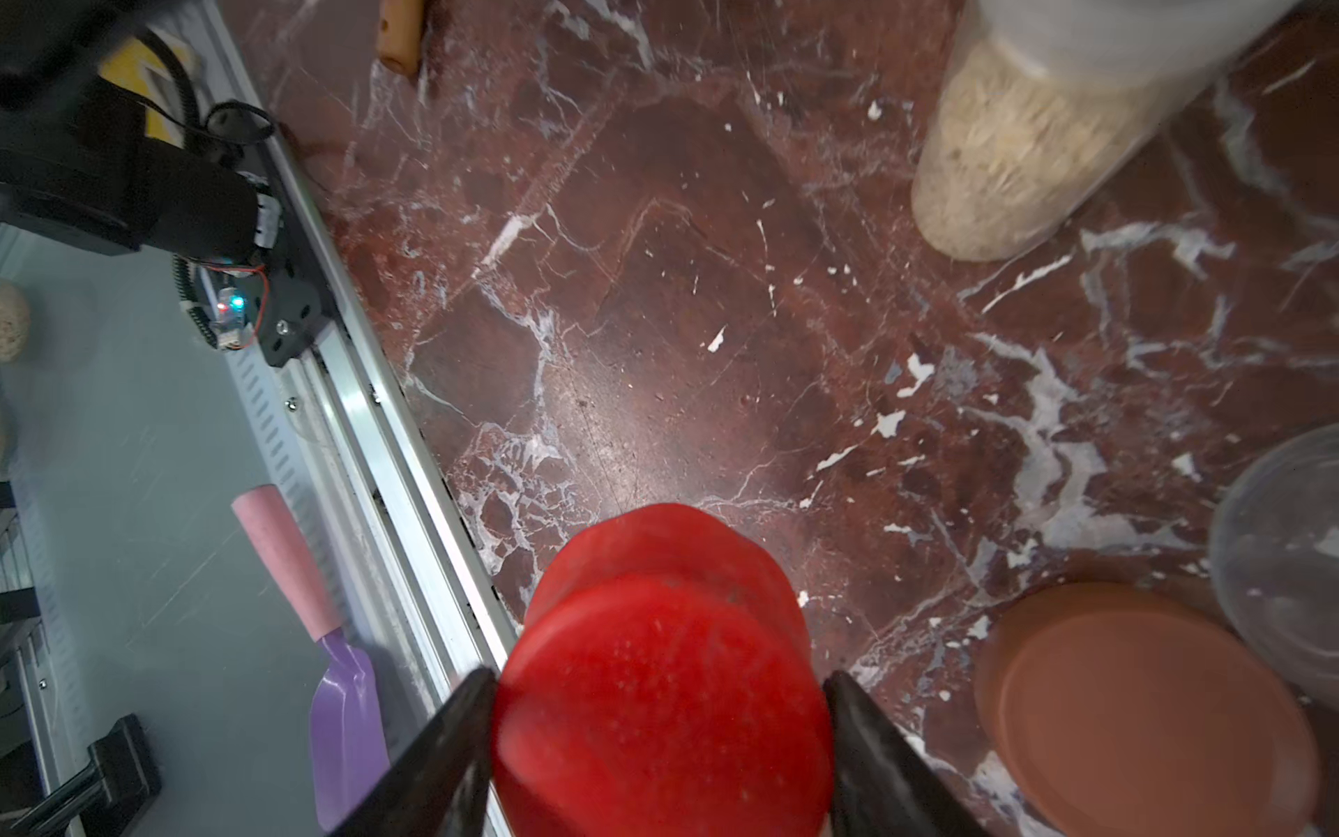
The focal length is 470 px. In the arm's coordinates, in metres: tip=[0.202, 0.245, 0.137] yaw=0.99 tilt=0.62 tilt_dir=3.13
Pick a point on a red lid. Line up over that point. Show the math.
Red lid: pixel (664, 695)
Spot straight below the gripper: (758, 553)
Offset right in the picture ~ 0.009 m (measured in the arm's xy plane; from this camera angle, the point appears left of the landing spot)
Offset up in the picture ~ 0.010 m (measured in the arm's xy plane; from this camera angle, the point appears below the landing spot)
Picture right, in the arm's axes = (cos(yaw), sin(yaw)) = (cos(0.99), sin(0.99)) = (0.549, 0.836)
Picture up, in the arm's axes = (-sin(yaw), cos(yaw)) = (-0.836, 0.549)
Move = offset right * picture right + offset up * picture up = 0.009 * (0.549, 0.836) + 0.010 * (-0.836, 0.549) = (-0.003, 0.013) m
Goal = tip + move = (0.202, 0.245) + (-0.003, 0.013) = (0.199, 0.258) m
Distance to move = sqrt((-0.003)**2 + 0.013**2) = 0.013 m
Already lined up (within 0.02 m)? 0.013 < 0.02, so yes
